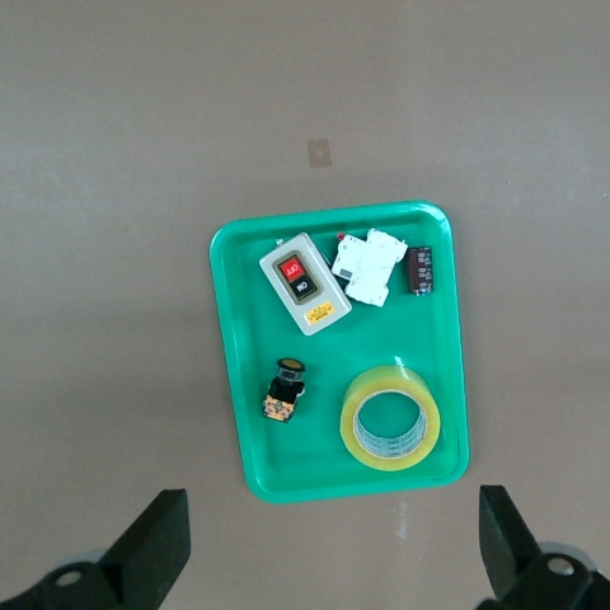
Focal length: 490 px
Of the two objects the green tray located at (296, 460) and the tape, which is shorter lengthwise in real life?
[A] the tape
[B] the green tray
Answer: [A]
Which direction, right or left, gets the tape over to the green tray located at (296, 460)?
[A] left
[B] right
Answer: [A]
